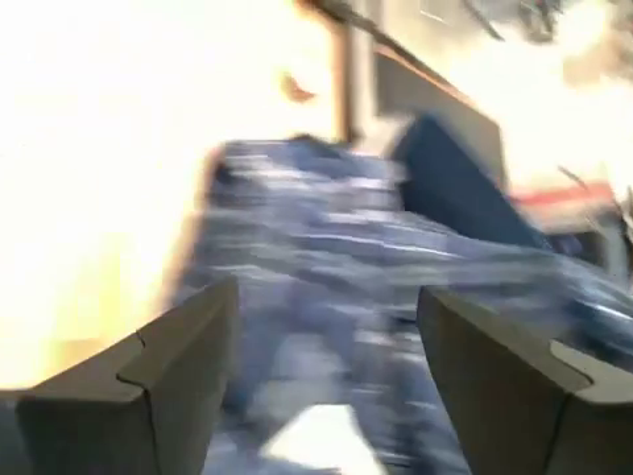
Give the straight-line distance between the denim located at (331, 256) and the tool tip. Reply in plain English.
The distance separating the denim located at (331, 256) from the fingertips is 7.4 cm.
